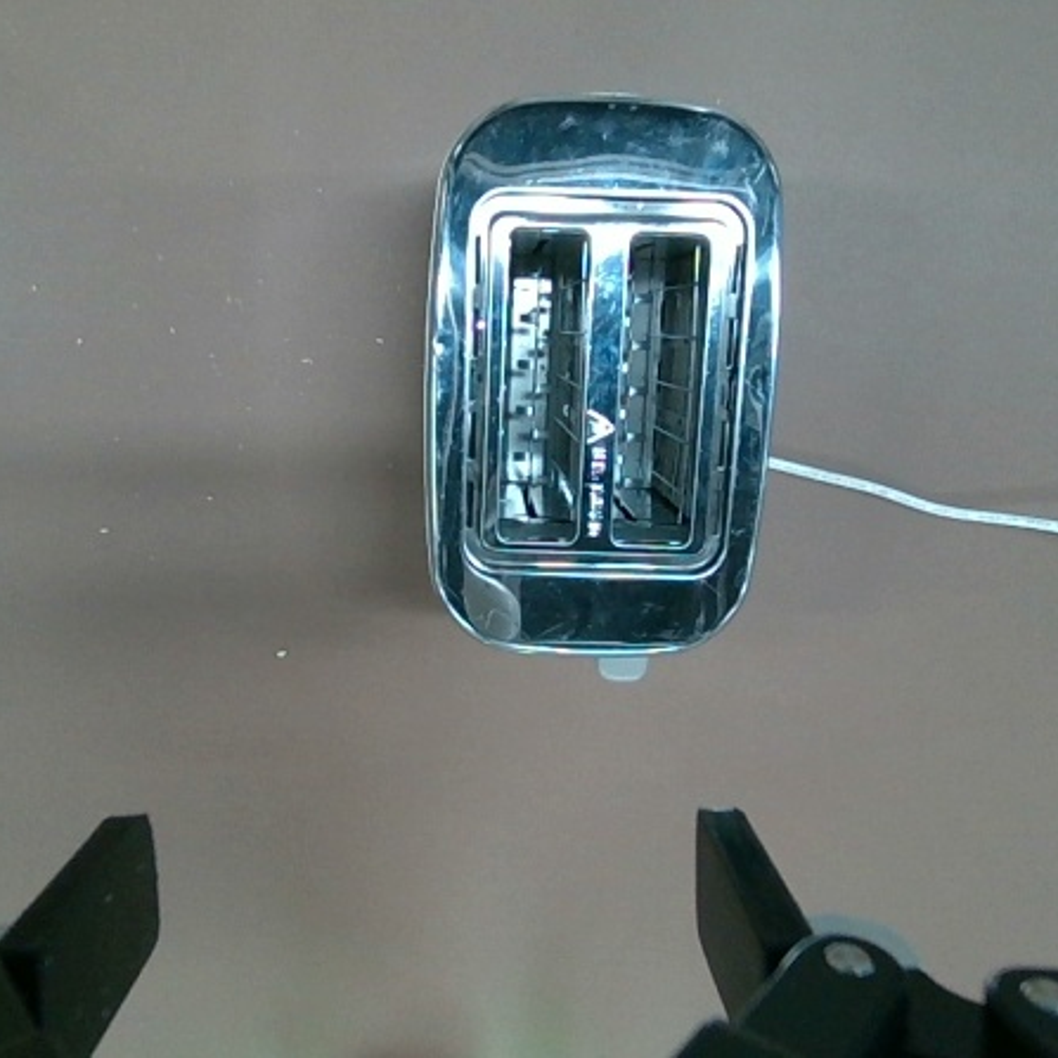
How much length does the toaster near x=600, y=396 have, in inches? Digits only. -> 10
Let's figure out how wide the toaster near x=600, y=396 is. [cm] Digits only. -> 15
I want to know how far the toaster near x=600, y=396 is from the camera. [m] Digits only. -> 0.41
